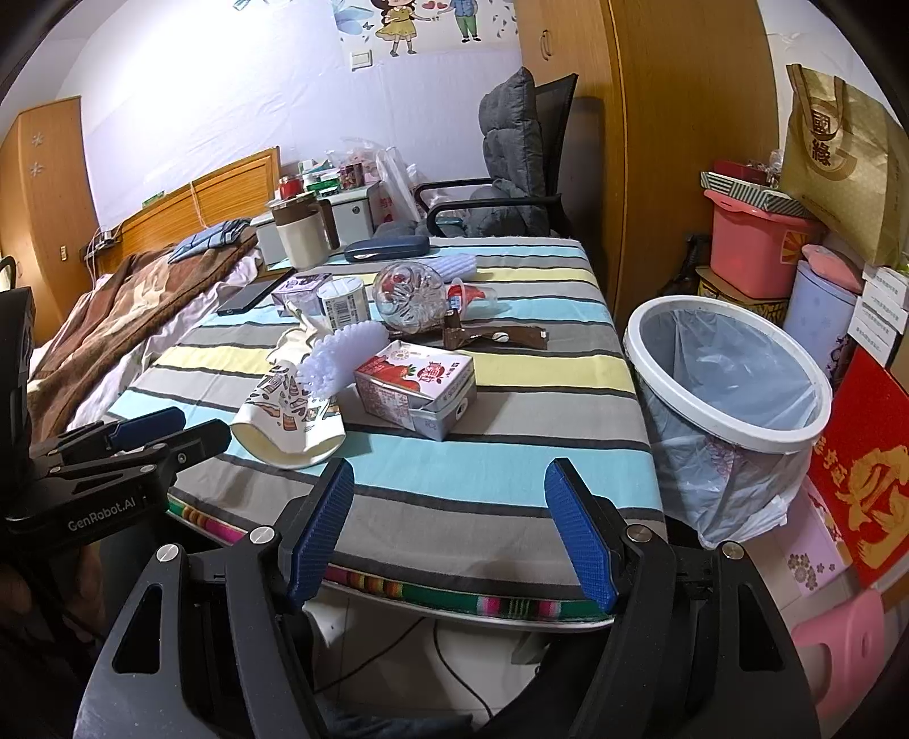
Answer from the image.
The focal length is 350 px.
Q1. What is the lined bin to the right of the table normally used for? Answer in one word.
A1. Rubbish

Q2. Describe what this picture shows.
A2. A gripper with blue pads is held in front of a striped table scattered with packaging and other items in a bedroom, with a lined bin on the right.

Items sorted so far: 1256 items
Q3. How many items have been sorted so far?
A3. So far, 1256 items have been sorted.

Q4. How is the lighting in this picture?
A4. Bright and clear indoor lighting

Q5. What depth does the camera see the white bin at pixel (x=728, y=387) at?
A5. 33.4 centimeters.

Q6. In the real world, how wide is the strawberry milk carton at pixel (x=417, y=381)?
A6. 8.0 centimeters.

